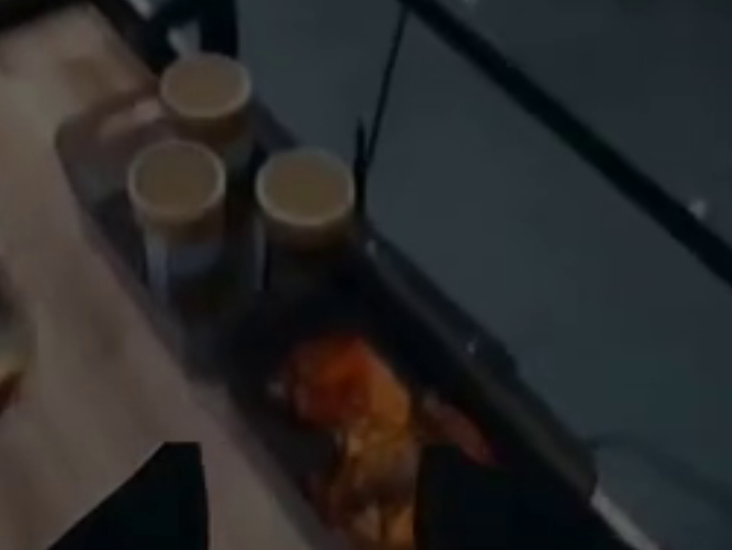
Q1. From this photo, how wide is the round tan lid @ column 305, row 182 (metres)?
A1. 0.057

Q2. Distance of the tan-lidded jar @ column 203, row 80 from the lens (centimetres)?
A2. 61.5

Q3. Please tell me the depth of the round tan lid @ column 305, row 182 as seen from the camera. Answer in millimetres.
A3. 569

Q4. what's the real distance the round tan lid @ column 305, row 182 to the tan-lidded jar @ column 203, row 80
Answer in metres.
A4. 0.107

